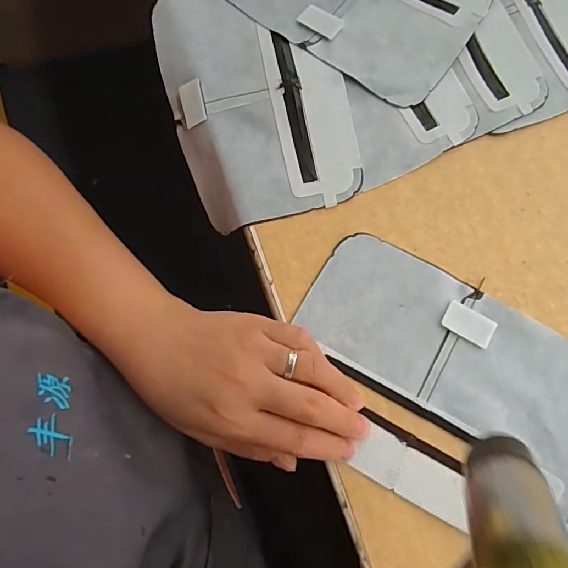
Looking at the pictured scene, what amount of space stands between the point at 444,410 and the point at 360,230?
12.6 centimetres

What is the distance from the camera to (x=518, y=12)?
299 mm

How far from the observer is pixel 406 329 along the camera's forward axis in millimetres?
271

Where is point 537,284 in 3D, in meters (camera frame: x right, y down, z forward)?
(0.171, 0.000, 0.269)

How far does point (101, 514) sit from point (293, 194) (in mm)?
200

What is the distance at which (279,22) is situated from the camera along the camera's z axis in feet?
1.047

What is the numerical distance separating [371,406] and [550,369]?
0.115 meters

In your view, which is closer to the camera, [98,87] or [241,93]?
[241,93]

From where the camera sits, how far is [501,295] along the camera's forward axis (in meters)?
0.271

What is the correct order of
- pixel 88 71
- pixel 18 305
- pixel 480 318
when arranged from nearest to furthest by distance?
pixel 18 305 < pixel 480 318 < pixel 88 71

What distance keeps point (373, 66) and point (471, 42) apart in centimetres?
7.6

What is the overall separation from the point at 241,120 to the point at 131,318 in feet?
0.504

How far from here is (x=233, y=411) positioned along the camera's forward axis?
240mm

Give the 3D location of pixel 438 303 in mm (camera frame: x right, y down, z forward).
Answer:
(101, 12, 271)

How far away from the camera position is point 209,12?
1.075 feet

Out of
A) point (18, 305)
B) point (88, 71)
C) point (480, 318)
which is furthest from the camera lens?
point (88, 71)

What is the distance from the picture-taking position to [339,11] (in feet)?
1.028

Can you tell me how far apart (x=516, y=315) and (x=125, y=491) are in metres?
0.237

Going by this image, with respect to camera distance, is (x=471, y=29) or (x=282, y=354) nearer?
(x=282, y=354)

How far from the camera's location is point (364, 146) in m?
0.300

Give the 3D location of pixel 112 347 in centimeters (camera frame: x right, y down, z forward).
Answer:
(-9.2, 3.4, 26.8)

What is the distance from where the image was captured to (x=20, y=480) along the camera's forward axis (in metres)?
0.205

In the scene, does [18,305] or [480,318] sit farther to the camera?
[480,318]
